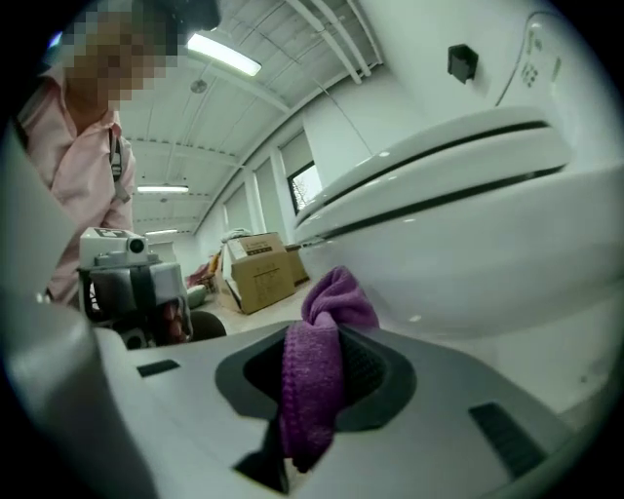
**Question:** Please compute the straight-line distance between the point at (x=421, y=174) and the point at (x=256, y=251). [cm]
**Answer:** The distance is about 131.2 centimetres.

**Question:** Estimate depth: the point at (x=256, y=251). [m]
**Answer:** About 1.248 metres from the camera.

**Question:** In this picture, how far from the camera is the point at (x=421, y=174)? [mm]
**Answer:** It's 84 millimetres away.

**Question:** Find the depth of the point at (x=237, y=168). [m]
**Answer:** Around 2.961 metres.

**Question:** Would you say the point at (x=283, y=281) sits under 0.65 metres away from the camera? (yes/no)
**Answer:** No.

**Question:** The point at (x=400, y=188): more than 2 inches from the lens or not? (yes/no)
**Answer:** Yes.

